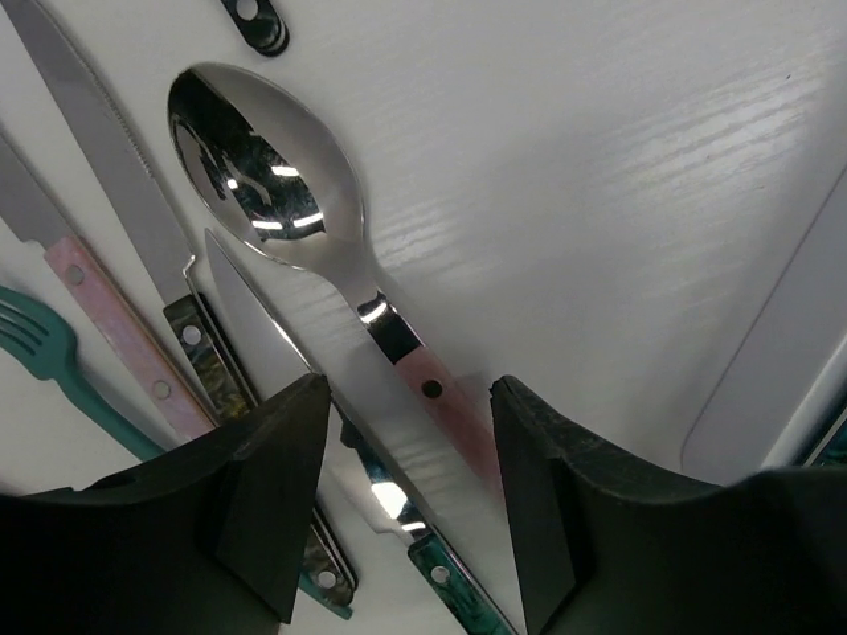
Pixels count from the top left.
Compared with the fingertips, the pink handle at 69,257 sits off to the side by 109 millimeters left.
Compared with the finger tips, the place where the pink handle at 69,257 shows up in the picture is higher.
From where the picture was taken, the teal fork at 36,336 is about 176 millimeters away.
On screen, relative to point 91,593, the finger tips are higher.
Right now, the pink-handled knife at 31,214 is 135 millimeters from the gripper tips.
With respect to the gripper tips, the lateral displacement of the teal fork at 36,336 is 129 millimeters left.
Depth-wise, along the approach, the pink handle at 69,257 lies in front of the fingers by 40 millimeters.
